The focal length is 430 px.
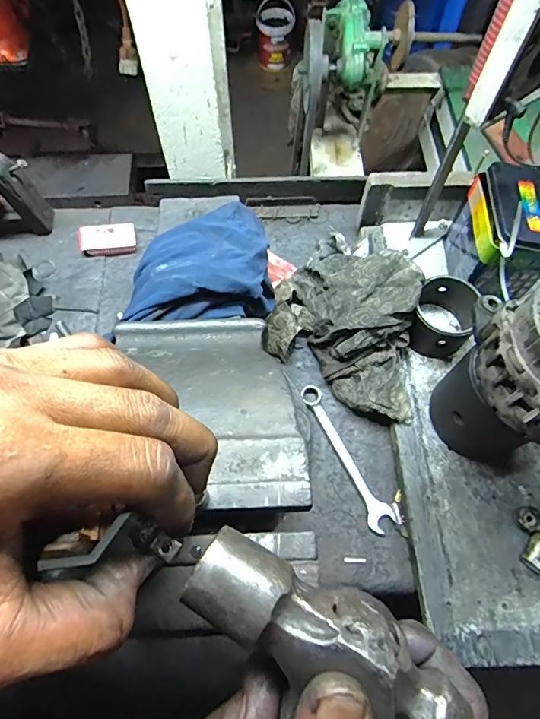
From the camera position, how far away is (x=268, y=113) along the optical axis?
2.36 m

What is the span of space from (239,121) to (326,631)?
2.67 metres

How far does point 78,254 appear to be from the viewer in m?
0.68

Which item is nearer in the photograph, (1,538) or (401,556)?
(1,538)

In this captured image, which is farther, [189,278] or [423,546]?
[423,546]

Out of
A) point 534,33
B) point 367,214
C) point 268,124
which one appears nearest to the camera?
point 534,33

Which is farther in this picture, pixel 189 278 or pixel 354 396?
pixel 354 396

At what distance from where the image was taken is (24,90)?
1.64m

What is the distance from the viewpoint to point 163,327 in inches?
16.24

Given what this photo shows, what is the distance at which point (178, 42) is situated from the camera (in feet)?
2.00

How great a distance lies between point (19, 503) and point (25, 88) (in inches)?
81.26

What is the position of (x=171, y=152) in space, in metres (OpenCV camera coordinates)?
(-0.178, -0.376, 0.775)

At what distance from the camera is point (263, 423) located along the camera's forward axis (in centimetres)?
29.7

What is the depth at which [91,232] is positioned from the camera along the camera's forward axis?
2.221 feet

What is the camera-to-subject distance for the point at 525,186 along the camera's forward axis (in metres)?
0.53

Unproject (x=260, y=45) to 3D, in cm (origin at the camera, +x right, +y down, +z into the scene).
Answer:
(-5.0, -165.9, 226.1)

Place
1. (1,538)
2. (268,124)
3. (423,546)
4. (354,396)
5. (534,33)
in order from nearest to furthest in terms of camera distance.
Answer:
(1,538), (534,33), (423,546), (354,396), (268,124)

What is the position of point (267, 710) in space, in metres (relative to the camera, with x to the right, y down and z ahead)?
(-0.001, 0.129, 0.158)

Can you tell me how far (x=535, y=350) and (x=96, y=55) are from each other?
1993 millimetres

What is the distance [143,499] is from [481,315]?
39.7 centimetres

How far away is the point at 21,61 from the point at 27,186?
275mm

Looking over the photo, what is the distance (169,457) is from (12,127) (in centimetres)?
150.0

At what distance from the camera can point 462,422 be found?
46.7 centimetres
